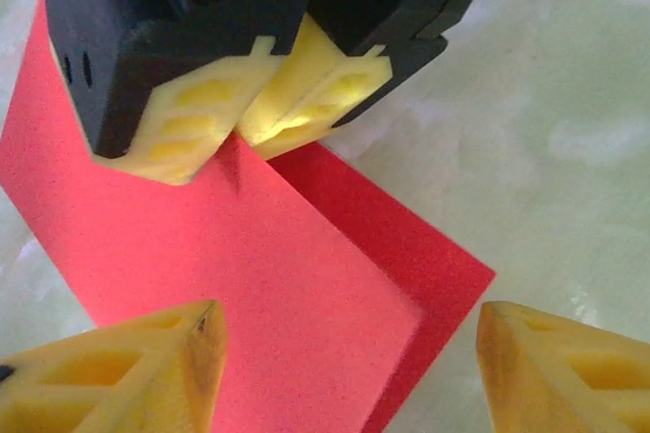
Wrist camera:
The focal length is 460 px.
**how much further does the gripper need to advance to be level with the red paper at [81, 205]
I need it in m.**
0.074

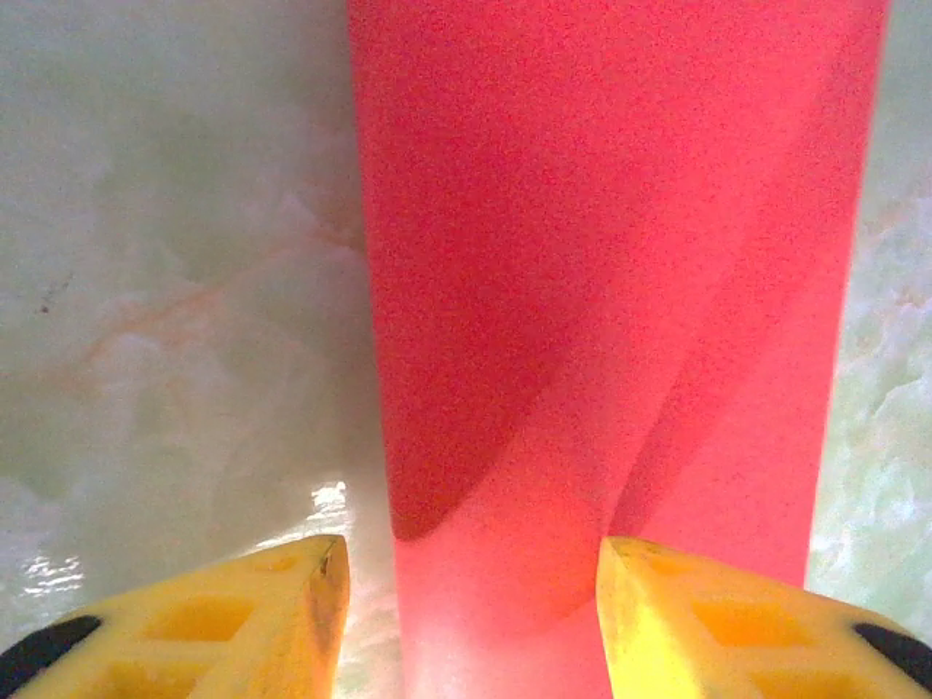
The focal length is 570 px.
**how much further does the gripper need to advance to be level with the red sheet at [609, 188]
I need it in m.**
0.017

